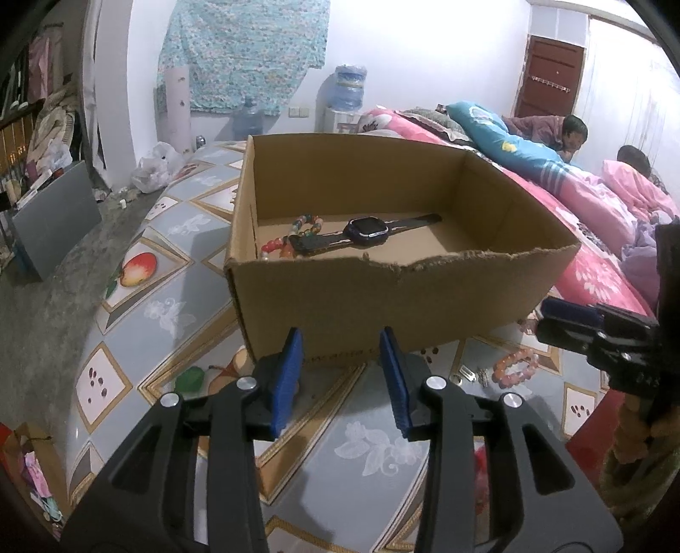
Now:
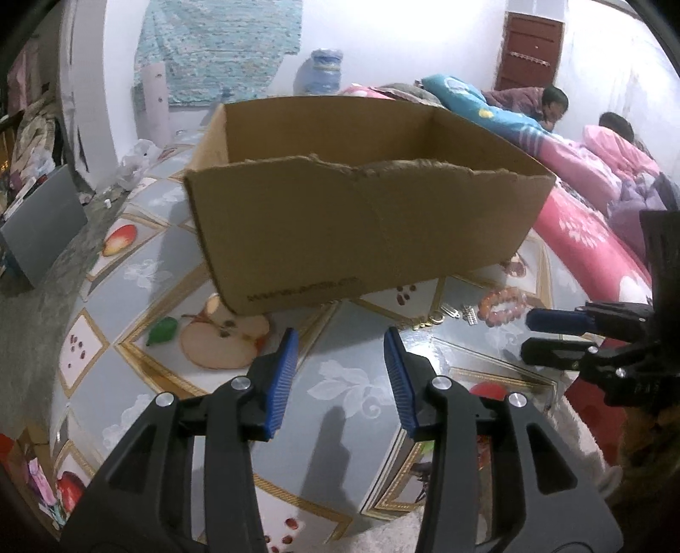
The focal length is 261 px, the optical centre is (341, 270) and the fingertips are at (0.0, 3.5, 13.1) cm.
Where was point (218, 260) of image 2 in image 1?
[253, 330]
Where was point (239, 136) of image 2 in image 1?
[267, 173]
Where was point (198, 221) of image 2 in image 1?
[237, 300]
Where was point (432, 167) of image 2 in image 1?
[475, 258]
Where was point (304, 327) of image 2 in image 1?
[332, 388]
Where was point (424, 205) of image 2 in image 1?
[460, 288]
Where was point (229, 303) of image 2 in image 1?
[257, 358]
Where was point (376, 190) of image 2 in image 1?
[418, 279]
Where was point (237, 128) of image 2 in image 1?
[266, 165]
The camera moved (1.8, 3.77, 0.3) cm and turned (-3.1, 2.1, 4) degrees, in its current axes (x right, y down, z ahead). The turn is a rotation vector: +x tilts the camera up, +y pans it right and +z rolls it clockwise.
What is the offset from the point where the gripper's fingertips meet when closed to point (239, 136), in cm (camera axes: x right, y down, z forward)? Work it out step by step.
In image 1: (267, 173)
Lens distortion: too large to triangulate
Depth by eye ≈ 26.3 cm
Right of the camera ≈ -12.1 cm
Down from the camera ≈ -15.9 cm
From the fingertips = (right, down, depth) − fingertips = (-12.1, -15.9, 26.3) − (0.0, 3.5, 13.1) = (-12.1, -19.4, 13.2) cm
Between the fingers? no
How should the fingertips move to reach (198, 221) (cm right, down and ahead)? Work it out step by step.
In image 1: (237, 300)
Lens distortion: too large to triangulate
Depth by eye ≈ 11.3 cm
Right of the camera ≈ -7.0 cm
Down from the camera ≈ -2.4 cm
From the fingertips = (right, down, depth) − fingertips = (-7.0, -2.4, 11.3) − (0.0, 3.5, 13.1) = (-7.0, -5.9, -1.8) cm
Between the fingers? no
